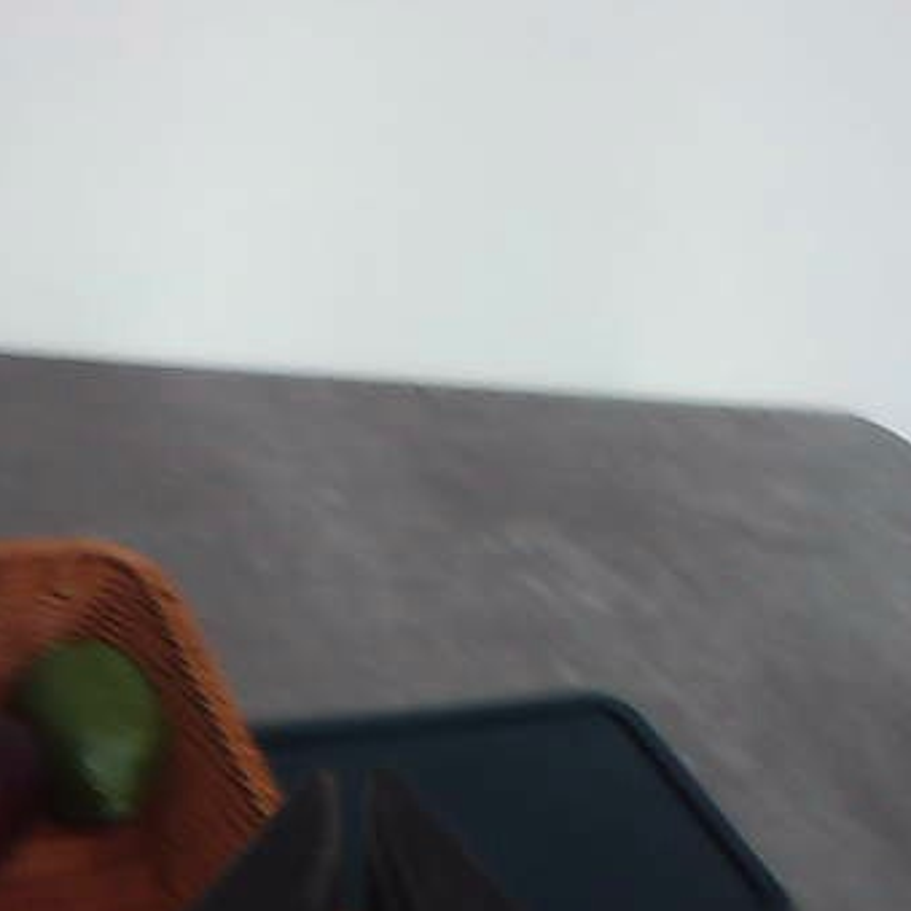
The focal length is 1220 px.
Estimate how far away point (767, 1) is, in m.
0.896
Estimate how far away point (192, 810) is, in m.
0.469
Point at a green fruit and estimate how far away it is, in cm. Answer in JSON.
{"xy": [92, 705], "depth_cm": 46.1}
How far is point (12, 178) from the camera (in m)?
0.743
